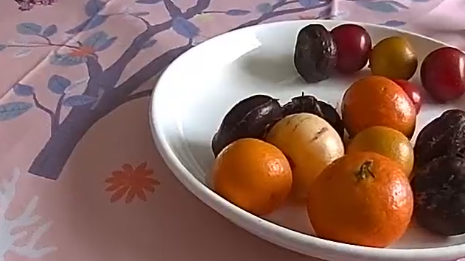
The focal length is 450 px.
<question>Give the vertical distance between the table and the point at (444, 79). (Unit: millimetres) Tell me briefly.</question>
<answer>Its height is 26 mm.</answer>
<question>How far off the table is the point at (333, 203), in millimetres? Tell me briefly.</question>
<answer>Its height is 45 mm.</answer>
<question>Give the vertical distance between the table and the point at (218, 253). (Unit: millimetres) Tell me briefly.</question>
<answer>It's 0 mm up.</answer>
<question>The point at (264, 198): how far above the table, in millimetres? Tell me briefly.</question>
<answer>Its height is 33 mm.</answer>
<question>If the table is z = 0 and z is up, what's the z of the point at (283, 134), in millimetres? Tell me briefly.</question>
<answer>It's 46 mm up.</answer>
